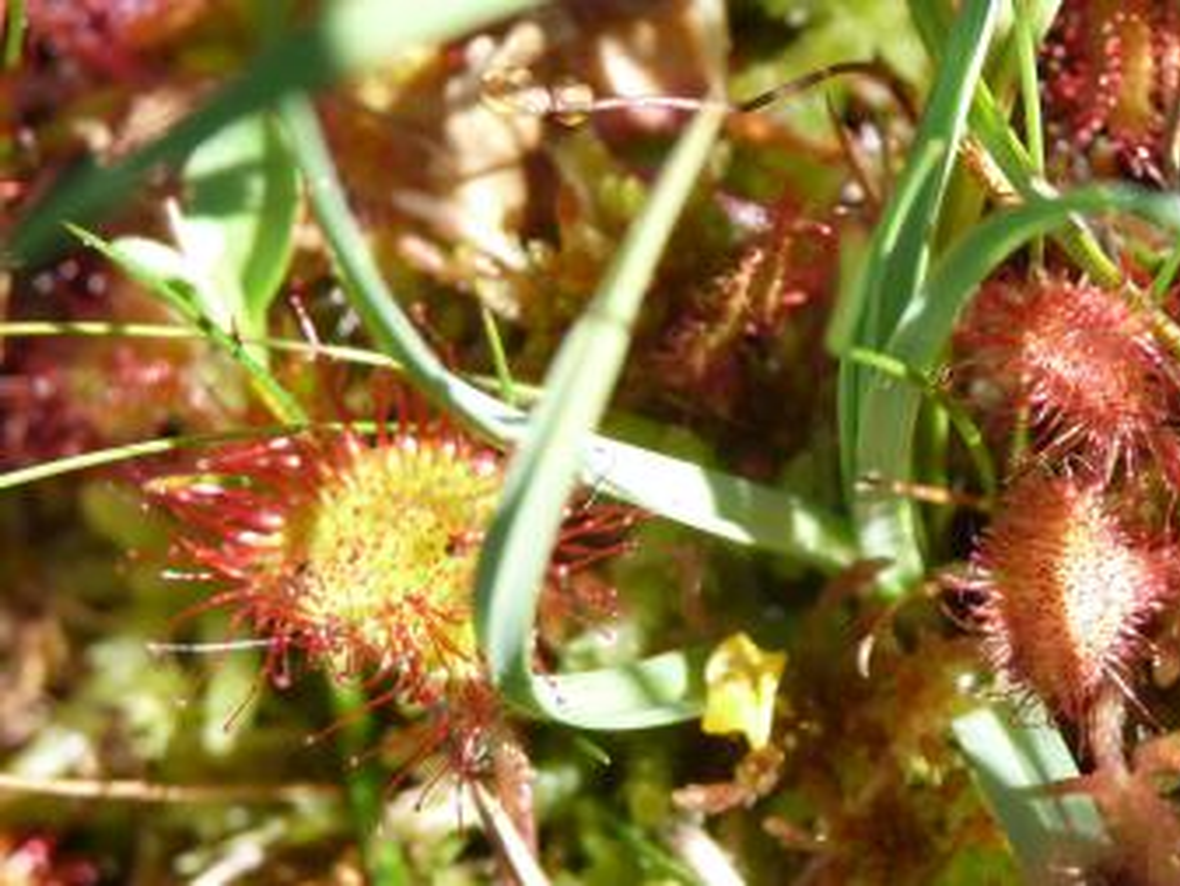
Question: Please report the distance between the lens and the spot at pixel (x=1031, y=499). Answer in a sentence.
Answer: That's 101 mm.

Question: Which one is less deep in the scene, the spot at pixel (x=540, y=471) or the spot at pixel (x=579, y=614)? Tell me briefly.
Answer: The spot at pixel (x=540, y=471), by the look of it.

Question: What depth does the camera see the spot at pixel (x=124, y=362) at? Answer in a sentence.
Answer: I'd estimate 121 mm.

